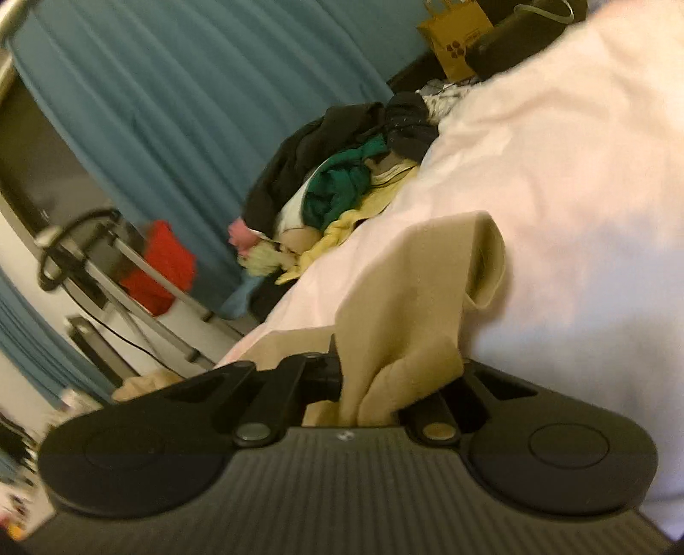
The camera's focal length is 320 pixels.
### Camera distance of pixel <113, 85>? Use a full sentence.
Looking through the camera, pixel <113, 85> is about 85.3 cm away.

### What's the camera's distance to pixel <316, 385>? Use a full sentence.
The camera's distance to pixel <316, 385> comes out to 8.4 cm.

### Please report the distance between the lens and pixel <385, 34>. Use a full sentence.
Along the camera's viewing axis, pixel <385, 34> is 95.1 cm out.

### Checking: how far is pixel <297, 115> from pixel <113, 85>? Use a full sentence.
The distance from pixel <297, 115> to pixel <113, 85> is 81.6 cm.

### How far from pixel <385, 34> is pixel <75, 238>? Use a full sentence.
The segment joining pixel <75, 238> and pixel <385, 34> has a length of 125.6 cm.

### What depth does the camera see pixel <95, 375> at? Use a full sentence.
In this image, the depth of pixel <95, 375> is roughly 136.5 cm.

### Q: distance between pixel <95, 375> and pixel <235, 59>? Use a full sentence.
The distance of pixel <95, 375> from pixel <235, 59> is about 183.8 cm.

